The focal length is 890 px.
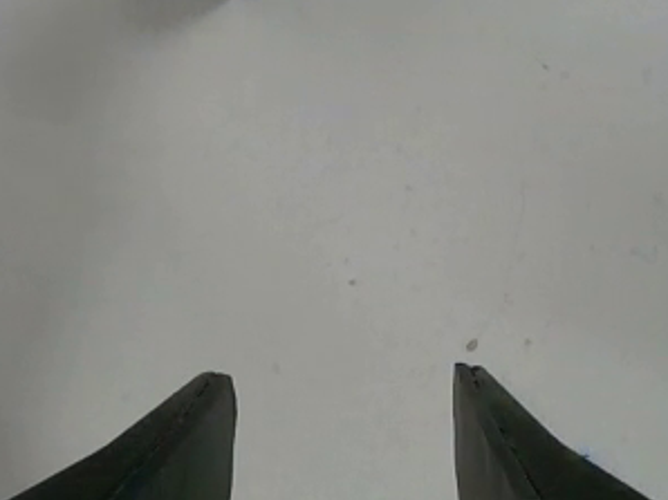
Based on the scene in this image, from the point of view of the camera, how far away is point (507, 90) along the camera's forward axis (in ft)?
1.186

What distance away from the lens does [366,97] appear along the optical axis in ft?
1.359

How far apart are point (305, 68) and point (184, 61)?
10.2 cm

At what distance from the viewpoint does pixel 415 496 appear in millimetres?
345

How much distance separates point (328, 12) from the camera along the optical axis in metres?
0.446

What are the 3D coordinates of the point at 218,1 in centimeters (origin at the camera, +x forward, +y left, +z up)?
(51.0, 6.5, 14.1)

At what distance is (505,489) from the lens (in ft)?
0.316

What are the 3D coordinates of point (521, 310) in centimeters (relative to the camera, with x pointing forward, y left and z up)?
(33.3, -7.1, -2.3)

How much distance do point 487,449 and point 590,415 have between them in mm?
208

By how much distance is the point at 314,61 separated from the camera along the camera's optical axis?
44.4 centimetres

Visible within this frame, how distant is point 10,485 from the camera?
536 mm

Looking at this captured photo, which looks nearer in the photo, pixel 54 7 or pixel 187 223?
pixel 187 223

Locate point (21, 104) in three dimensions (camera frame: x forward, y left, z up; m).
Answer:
(0.642, 0.222, 0.103)

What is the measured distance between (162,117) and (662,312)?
323 millimetres

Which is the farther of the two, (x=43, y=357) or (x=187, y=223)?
(x=43, y=357)

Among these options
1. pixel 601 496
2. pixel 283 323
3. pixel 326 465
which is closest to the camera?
pixel 601 496

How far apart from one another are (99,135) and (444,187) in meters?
0.274

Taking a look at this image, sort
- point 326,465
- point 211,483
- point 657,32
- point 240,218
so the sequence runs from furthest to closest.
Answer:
point 240,218 > point 326,465 > point 657,32 > point 211,483

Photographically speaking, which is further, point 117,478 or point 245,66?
point 245,66

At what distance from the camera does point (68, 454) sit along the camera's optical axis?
504 millimetres

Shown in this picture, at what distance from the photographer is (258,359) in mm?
421

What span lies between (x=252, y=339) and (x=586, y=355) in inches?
6.80

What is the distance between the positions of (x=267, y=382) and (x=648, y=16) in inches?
8.92
